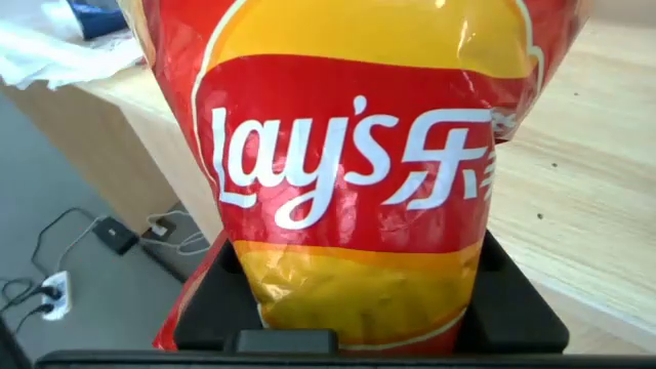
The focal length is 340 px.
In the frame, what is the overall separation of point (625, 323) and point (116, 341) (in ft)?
4.700

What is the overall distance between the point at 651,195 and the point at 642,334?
103 millimetres

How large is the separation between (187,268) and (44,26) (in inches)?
38.91

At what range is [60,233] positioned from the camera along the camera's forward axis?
1.519 meters

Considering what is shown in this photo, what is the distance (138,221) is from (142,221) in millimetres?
16

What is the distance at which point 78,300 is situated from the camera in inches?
52.00

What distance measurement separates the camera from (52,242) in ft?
4.905

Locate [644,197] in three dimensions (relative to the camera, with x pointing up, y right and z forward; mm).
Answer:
(-8, 221, 230)

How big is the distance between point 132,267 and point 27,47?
1.160m

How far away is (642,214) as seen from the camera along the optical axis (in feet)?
0.730

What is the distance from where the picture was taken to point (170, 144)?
38.1cm

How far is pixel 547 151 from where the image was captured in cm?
26.5

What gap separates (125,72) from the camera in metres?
0.420

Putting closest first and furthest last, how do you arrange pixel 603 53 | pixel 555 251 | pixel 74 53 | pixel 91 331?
pixel 555 251
pixel 603 53
pixel 74 53
pixel 91 331

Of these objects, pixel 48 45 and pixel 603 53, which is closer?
pixel 603 53

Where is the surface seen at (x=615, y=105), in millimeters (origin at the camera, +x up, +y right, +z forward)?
(71, 252, 288)

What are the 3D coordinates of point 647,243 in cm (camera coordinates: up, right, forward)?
(-3.7, 20.3, 21.0)

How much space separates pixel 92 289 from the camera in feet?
4.377

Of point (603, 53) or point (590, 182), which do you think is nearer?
point (590, 182)

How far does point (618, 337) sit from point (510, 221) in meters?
0.085

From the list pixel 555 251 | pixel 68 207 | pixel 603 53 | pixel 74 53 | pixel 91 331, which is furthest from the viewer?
pixel 68 207

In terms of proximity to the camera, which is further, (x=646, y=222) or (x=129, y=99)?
(x=129, y=99)

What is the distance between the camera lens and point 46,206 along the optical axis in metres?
1.598
